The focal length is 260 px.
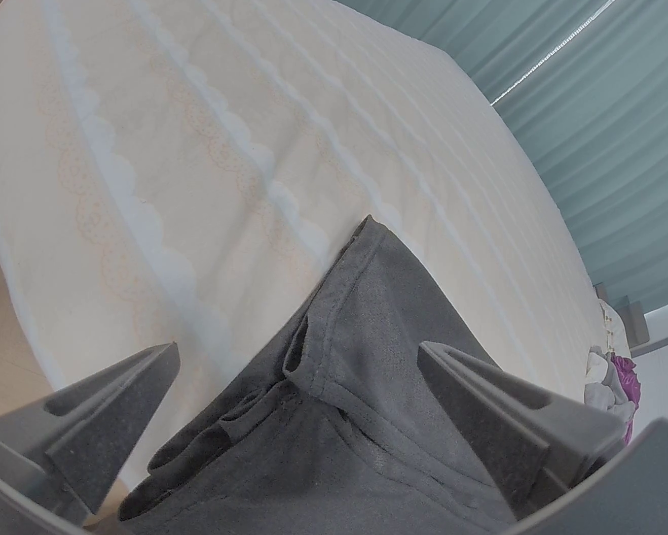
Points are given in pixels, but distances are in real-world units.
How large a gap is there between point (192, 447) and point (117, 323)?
0.06m

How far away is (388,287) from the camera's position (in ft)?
0.54

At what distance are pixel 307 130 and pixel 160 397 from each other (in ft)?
0.62

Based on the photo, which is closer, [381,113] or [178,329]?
[178,329]

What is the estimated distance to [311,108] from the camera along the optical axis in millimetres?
192

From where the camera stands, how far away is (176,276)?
0.10 m

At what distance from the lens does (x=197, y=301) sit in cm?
10.8

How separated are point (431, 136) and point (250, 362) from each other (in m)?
0.34

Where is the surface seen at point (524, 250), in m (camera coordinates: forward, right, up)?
(0.401, 0.326, 0.018)

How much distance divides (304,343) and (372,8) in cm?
197.2

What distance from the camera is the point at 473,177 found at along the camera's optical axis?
0.36 m

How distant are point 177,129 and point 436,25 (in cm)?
173.1

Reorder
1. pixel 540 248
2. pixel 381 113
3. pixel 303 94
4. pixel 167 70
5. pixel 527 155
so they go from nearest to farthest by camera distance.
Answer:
pixel 167 70 → pixel 303 94 → pixel 381 113 → pixel 540 248 → pixel 527 155

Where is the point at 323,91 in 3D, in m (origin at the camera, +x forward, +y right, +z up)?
(0.211, -0.007, 0.164)

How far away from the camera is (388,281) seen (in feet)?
0.54

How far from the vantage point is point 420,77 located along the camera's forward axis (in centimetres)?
43.2

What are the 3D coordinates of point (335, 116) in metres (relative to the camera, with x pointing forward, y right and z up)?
(0.207, 0.004, 0.131)

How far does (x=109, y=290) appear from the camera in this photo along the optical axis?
0.09 metres

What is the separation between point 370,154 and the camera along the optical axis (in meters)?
0.22

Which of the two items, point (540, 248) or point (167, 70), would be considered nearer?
point (167, 70)

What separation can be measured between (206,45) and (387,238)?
0.21 meters

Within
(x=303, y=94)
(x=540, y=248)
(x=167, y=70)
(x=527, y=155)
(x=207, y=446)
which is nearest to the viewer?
(x=207, y=446)
